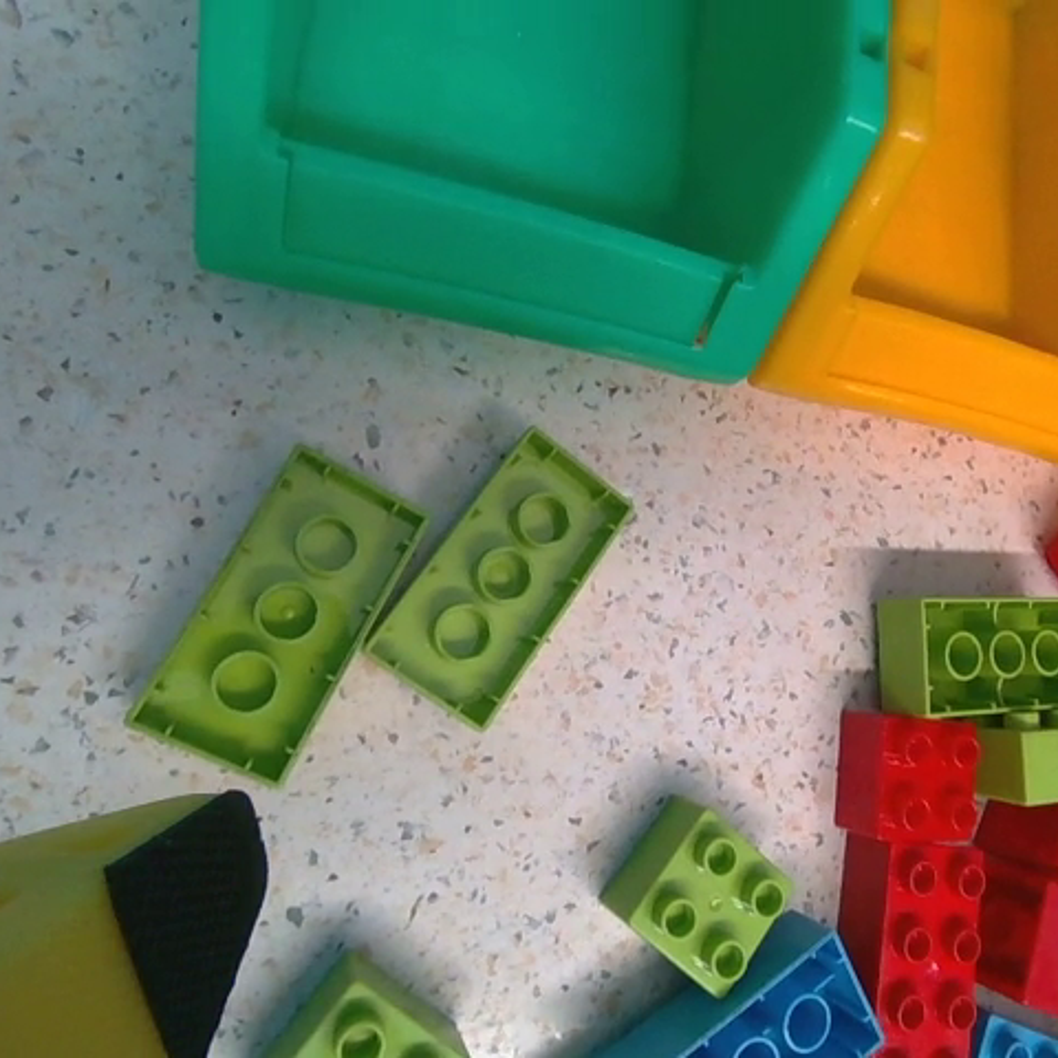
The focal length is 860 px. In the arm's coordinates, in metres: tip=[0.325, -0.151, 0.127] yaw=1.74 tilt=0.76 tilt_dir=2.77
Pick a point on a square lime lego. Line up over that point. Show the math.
Square lime lego: at (358, 1015)
Spot straight below the gripper: (453, 748)
Gap right in the picture ≈ -0.020 m
Gap up in the picture ≈ -0.048 m
Picture right, in the arm's axes = (cos(yaw), sin(yaw)) = (cos(1.74), sin(1.74)) = (-0.168, 0.986)
Picture up, in the arm's axes = (-sin(yaw), cos(yaw)) = (-0.986, -0.168)
Move = gap right × picture right + gap up × picture up = -0.020 × (-0.168, 0.986) + (-0.048) × (-0.986, -0.168) = (0.051, -0.012) m
Target = tip + move = (0.325, -0.151) + (0.051, -0.012) = (0.376, -0.163) m
Length of the move = √(0.051² + (-0.012)²) = 0.052 m
Already lined up (within 0.02 m)? 0.052 ≥ 0.02, so no
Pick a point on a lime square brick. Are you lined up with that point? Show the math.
Lime square brick: at (695, 891)
Spot straight below the gripper: (453, 748)
Gap right in the picture ≈ 0.052 m
Gap up in the picture ≈ -0.032 m
Picture right, in the arm's axes = (cos(yaw), sin(yaw)) = (cos(1.74), sin(1.74)) = (-0.168, 0.986)
Picture up, in the arm's axes = (-sin(yaw), cos(yaw)) = (-0.986, -0.168)
Move = gap right × picture right + gap up × picture up = 0.052 × (-0.168, 0.986) + (-0.032) × (-0.986, -0.168) = (0.023, 0.057) m
Target = tip + move = (0.325, -0.151) + (0.023, 0.057) = (0.348, -0.094) m
Length of the move = √(0.023² + 0.057²) = 0.061 m
Lined up (within 0.02 m)? 0.061 ≥ 0.02, so no
